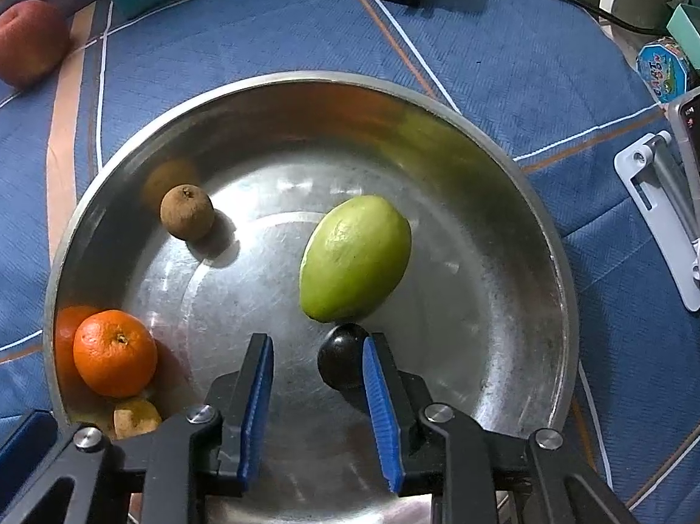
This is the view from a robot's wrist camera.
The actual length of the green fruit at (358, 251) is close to 5.2cm.
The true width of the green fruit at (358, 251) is 3.7cm.
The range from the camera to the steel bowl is 15.5cm.
